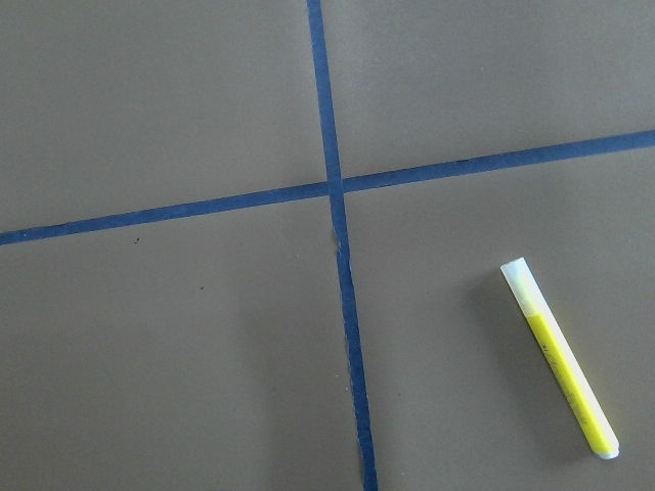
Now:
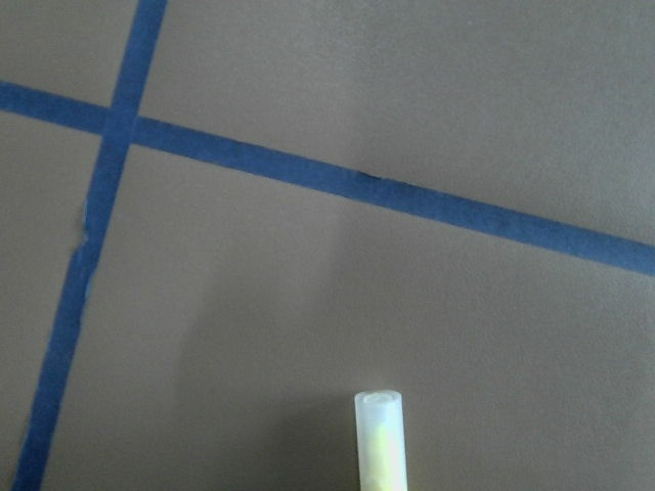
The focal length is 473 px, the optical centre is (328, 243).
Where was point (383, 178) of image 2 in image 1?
[470, 158]
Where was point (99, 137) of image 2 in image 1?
[328, 196]
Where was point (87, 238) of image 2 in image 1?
[340, 244]
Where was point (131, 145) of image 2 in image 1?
[344, 194]
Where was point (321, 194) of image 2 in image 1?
[442, 179]
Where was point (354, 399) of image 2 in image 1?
[500, 268]
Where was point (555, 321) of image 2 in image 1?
[589, 192]
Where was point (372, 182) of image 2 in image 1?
[465, 163]
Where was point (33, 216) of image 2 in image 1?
[312, 244]
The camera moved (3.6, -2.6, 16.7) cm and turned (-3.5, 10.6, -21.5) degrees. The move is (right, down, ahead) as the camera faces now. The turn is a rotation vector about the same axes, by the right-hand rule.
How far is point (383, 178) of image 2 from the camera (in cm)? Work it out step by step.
Same point in image 1: (470, 158)
Lens distortion: small
Without the rotation = (470, 158) rotated by (3.5, -10.6, 21.5) degrees = (407, 173)
Shift in x = 407 - 383 = 24 px
Pixels from centre = 407 - 328 = 79 px
Depth = (focal length · move right - pixels from centre · move ahead) / shift = (473 · 3.6 - 79 · 16.7) / 24 = (1702.8 - 1319.3) / 24 = 383.5 / 24 = 16.0 cm
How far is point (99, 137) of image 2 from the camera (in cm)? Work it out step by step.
Same point in image 1: (328, 196)
Lens distortion: small
Without the rotation = (328, 196) rotated by (3.5, -10.6, 21.5) degrees = (264, 153)
Shift in x = 264 - 99 = 165 px
Pixels from centre = 264 - 328 = -64 px
Depth = (focal length · move right - pixels from centre · move ahead) / shift = (473 · 3.6 - (-64) · 16.7) / 165 = (1702.8 - (-1068.8)) / 165 = 2771.6 / 165 = 16.8 cm
